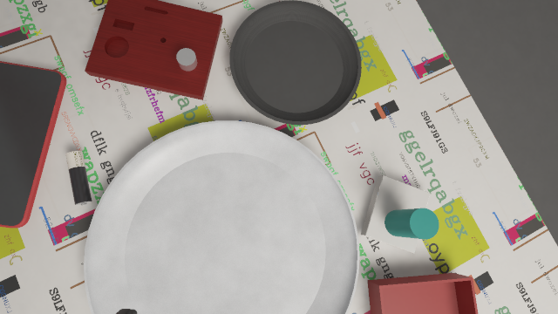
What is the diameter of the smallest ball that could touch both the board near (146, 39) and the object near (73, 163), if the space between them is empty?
0.08m
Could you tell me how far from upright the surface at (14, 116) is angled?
90°
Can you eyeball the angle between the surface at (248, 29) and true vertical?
46°
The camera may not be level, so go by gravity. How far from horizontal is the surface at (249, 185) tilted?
0°
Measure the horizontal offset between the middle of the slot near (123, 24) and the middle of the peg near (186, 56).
0.08m
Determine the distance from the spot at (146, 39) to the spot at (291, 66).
0.15m
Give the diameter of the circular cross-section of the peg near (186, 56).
0.02m
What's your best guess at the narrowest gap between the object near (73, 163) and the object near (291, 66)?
0.16m
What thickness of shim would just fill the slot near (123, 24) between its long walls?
0.01m
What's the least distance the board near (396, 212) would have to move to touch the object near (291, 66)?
0.08m
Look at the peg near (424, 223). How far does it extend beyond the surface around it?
0.05m
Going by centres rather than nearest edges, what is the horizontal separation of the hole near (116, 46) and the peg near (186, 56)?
0.07m
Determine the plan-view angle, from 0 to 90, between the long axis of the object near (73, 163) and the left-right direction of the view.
74°
